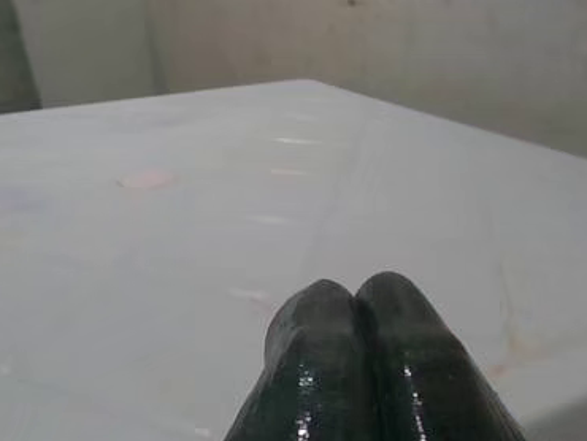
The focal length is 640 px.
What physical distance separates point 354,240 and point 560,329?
142 mm

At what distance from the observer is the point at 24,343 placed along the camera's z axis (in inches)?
11.52

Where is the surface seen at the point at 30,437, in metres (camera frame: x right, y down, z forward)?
(-0.096, 0.078, 0.228)

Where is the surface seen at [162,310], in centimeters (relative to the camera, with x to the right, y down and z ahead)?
(-6.6, 4.5, 31.8)

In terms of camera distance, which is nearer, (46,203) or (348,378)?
(348,378)

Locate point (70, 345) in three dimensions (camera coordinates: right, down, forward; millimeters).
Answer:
(-102, 57, 289)

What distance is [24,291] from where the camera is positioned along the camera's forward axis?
1.130ft

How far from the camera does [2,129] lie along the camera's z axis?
31.57 inches

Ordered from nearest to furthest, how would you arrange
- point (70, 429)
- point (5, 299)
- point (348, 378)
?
point (348, 378) < point (70, 429) < point (5, 299)

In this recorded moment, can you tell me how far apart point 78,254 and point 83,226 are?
53 millimetres

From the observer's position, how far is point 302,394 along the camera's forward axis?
0.065 metres

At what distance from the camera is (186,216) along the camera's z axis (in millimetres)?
448

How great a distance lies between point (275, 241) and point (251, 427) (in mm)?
333

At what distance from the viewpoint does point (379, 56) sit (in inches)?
40.84

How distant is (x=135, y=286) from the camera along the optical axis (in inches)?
13.60

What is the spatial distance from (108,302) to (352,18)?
0.862m

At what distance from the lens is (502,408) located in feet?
0.232

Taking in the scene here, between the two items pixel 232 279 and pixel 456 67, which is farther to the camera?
pixel 456 67

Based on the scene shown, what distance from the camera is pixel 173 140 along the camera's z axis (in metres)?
0.694

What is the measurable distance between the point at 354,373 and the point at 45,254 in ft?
1.180

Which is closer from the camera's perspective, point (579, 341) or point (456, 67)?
point (579, 341)

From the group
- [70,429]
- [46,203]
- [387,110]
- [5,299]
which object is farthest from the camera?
[387,110]

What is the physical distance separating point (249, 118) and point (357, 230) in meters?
0.384
